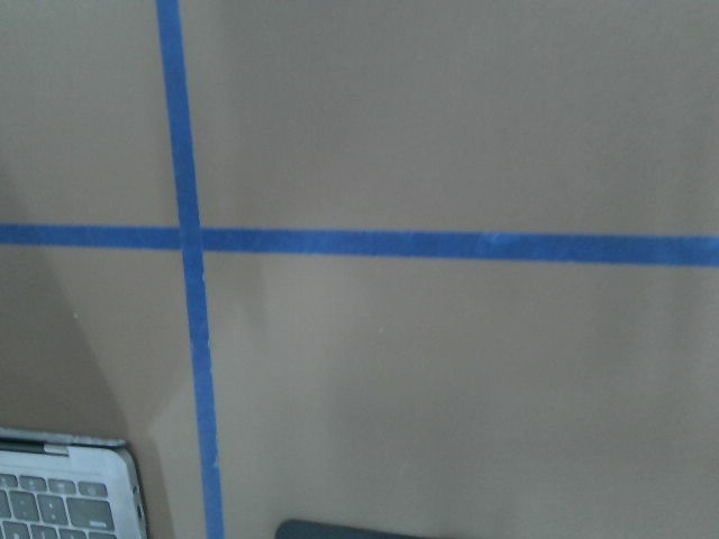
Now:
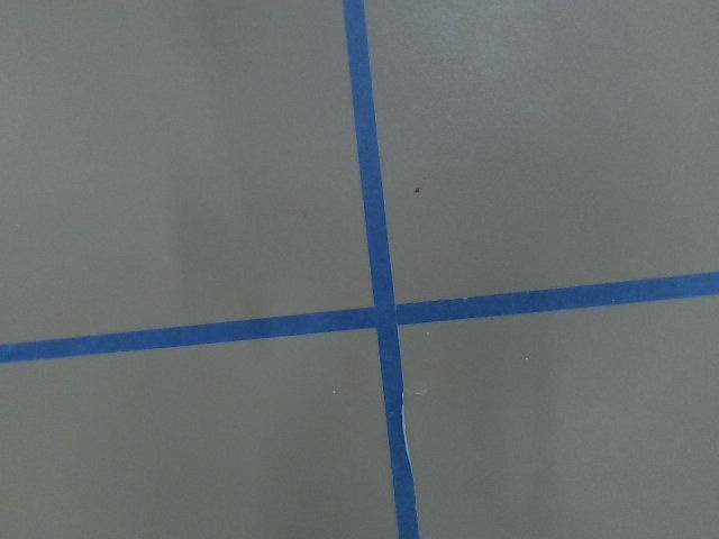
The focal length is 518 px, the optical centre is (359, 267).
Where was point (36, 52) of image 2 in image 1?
out of view
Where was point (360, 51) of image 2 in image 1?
out of view
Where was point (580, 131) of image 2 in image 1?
out of view
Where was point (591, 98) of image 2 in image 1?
out of view
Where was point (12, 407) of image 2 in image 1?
[680, 333]
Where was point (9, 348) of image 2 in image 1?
[699, 243]
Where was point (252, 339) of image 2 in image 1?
out of view
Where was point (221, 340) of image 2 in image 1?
out of view
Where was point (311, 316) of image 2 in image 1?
out of view
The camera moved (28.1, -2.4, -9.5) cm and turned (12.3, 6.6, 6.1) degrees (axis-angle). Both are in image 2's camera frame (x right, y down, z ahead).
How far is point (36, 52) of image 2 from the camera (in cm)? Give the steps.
Same point in image 1: out of view, so can't triangulate
Depth by eye: about 27.1 cm
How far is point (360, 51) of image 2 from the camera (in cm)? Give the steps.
Same point in image 1: out of view, so can't triangulate
Depth by eye: about 24.7 cm
